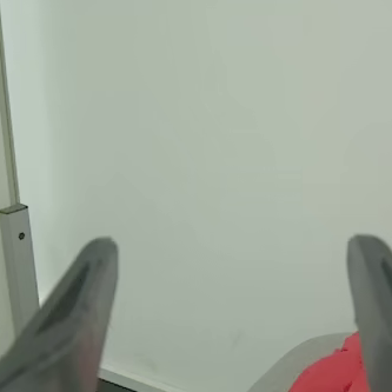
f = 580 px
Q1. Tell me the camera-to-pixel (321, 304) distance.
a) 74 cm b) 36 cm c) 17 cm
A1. a

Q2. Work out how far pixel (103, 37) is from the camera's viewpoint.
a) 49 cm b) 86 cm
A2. b

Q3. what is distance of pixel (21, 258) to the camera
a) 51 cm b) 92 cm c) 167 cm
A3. b

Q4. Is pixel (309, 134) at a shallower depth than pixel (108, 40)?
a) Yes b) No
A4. a

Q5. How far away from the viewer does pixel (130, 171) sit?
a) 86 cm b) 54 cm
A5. a

